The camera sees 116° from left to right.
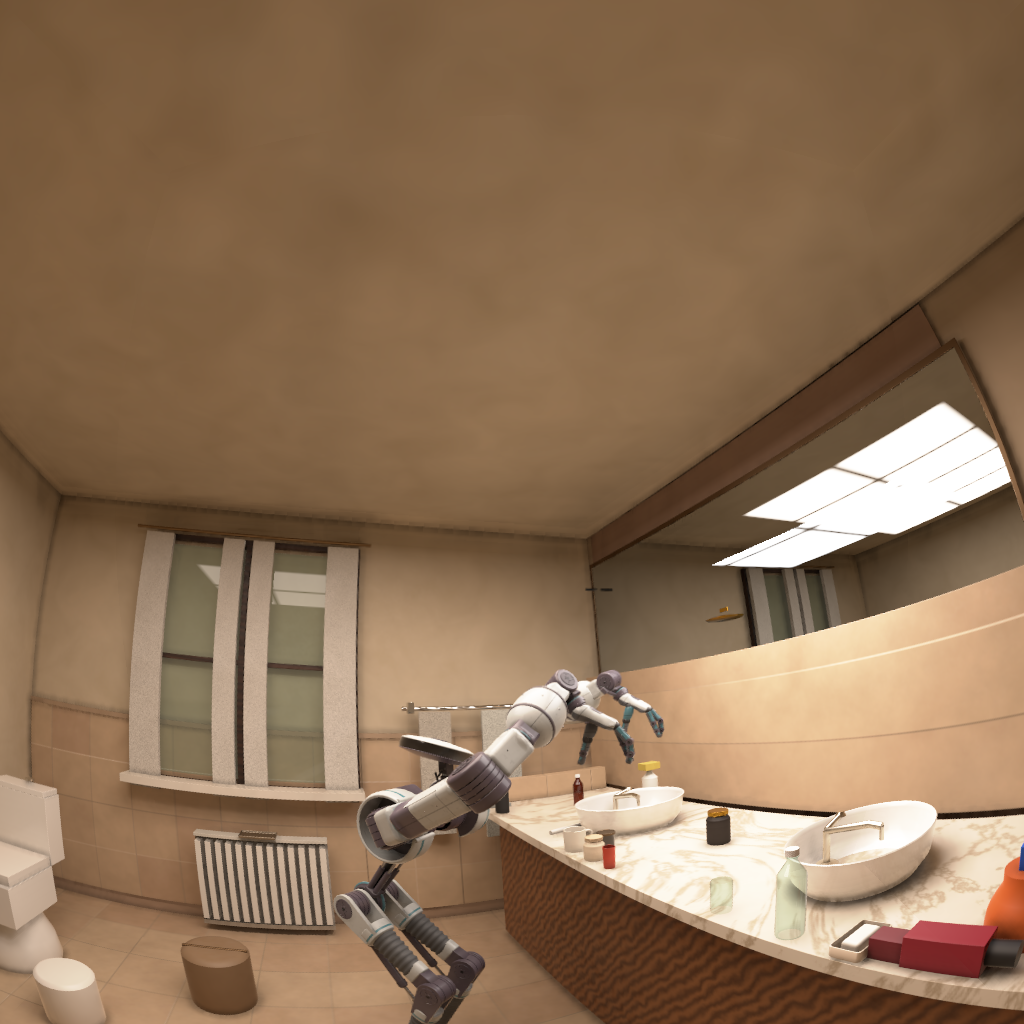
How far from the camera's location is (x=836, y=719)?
60.28 inches

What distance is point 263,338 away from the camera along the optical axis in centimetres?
158.5

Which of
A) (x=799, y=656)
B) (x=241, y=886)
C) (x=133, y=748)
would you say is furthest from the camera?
(x=133, y=748)

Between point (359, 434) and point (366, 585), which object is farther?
point (366, 585)

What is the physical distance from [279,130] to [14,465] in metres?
2.666

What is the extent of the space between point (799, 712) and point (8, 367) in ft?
12.125

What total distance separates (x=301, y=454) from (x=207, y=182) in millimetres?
1577

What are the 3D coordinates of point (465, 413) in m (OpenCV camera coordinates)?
(-0.203, -0.430, 2.171)

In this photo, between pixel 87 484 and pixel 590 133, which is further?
pixel 87 484

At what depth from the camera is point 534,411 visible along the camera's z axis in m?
2.185

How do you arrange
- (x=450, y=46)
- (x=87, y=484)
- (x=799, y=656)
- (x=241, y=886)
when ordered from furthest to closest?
(x=87, y=484), (x=241, y=886), (x=799, y=656), (x=450, y=46)

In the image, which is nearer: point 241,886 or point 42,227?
point 42,227

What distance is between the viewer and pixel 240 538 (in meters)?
2.984

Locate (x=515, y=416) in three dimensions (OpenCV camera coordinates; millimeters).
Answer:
(16, -424, 2216)

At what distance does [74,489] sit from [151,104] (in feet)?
9.463

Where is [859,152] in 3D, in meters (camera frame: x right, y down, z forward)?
(0.954, -0.987, 0.901)

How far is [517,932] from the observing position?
83.97 inches

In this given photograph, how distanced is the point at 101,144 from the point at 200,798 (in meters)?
3.182

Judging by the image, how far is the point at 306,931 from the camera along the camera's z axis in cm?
209.4

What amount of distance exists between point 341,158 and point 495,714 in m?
2.985

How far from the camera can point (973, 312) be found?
117.7 centimetres

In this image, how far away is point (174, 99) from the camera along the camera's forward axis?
70.8 centimetres

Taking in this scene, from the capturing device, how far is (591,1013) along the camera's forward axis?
136.7 cm
